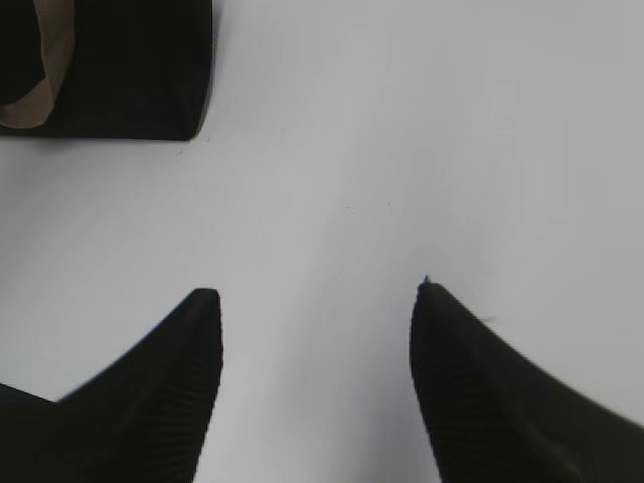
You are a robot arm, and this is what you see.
the surface at column 99, row 30 depth from viewpoint:
13.6 in
est. distance the surface at column 361, row 396 to the surface at column 553, row 181:
9.6 in
more distant: the surface at column 361, row 396 or the surface at column 553, row 181:
The surface at column 553, row 181
the surface at column 244, row 227 depth:
16.0 in
estimated depth of the surface at column 346, row 408:
14.3 in
the surface at column 313, row 121 observed depth:
17.3 in
depth to the surface at column 350, row 465:
13.9 in
